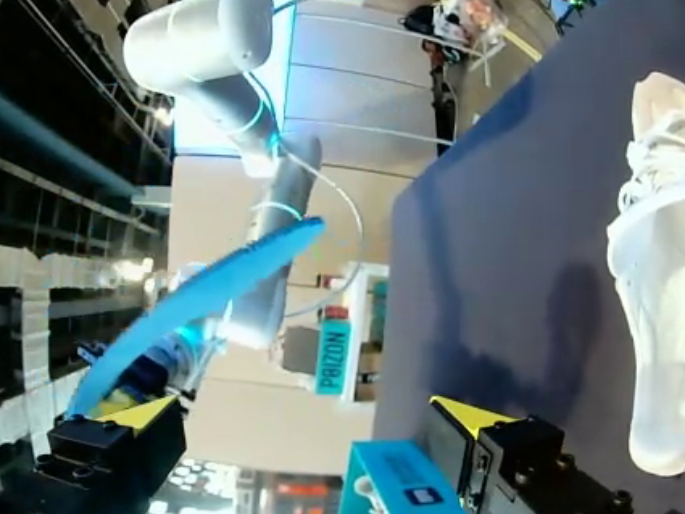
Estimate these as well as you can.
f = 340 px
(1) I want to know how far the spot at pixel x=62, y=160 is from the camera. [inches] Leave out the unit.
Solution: 147.5
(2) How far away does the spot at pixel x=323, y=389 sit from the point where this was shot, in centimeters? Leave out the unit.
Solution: 174.2
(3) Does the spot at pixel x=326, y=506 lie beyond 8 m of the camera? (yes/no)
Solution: No.
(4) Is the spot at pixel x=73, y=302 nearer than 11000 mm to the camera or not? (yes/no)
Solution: Yes.
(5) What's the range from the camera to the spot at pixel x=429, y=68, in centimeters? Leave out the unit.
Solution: 241.7
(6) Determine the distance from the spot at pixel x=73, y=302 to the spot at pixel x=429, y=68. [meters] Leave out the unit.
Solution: 6.019
